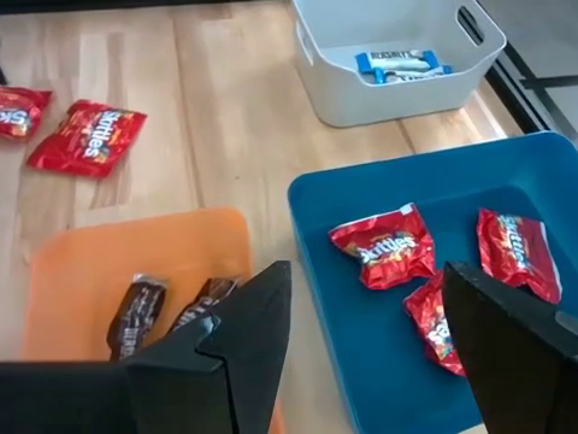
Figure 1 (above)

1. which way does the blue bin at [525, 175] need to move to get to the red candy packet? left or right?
left
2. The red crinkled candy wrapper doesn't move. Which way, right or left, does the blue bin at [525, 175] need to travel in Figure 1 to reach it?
left
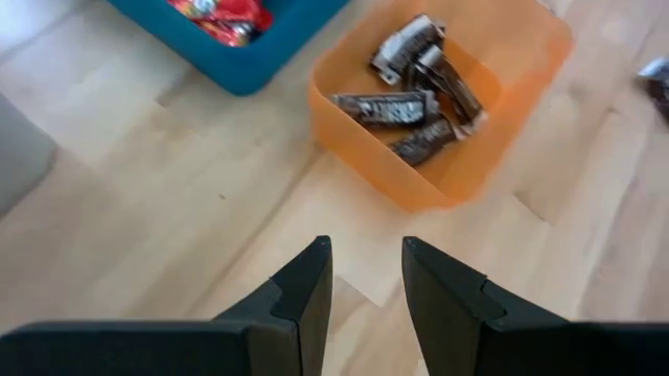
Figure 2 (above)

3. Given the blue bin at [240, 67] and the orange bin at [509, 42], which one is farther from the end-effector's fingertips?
the orange bin
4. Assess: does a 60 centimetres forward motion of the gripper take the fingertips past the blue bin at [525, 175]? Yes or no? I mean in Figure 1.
yes
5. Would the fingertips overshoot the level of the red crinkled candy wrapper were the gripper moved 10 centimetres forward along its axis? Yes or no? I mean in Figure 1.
no
